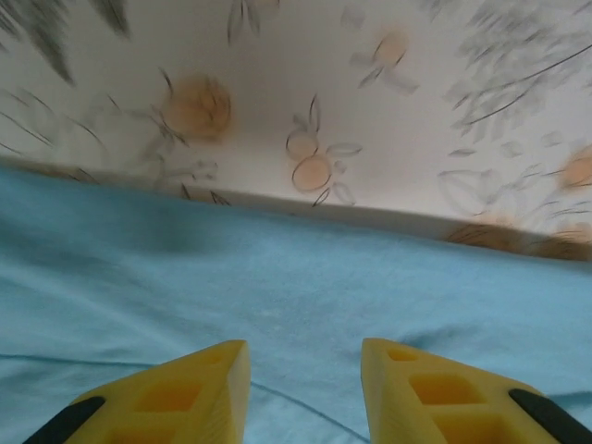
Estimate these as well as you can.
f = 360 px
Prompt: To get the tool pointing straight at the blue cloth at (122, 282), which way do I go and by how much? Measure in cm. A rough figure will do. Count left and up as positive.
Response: (+6, +0)

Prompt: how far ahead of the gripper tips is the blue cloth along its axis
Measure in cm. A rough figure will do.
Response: 3

